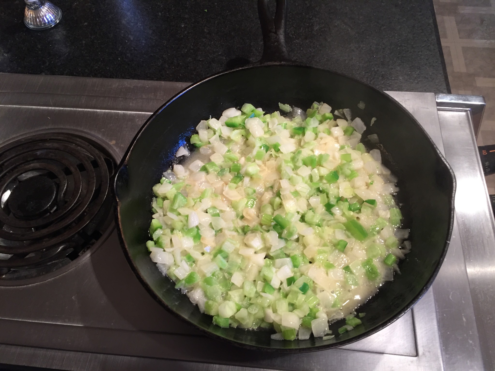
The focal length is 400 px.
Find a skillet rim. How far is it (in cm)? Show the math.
Location: (267, 348)
Opposite edges: (112, 188), (446, 250)
Apparent size = √((446 - 112)² + (250 - 188)²) = 340 px
Real size ≈ 30.0 cm
Distance from the camera = focal length · real size / apparent size = 400 · 30.0 / 340 = 35.3 cm
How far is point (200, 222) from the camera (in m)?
0.44
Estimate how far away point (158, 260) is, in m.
0.42
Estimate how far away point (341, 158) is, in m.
0.48
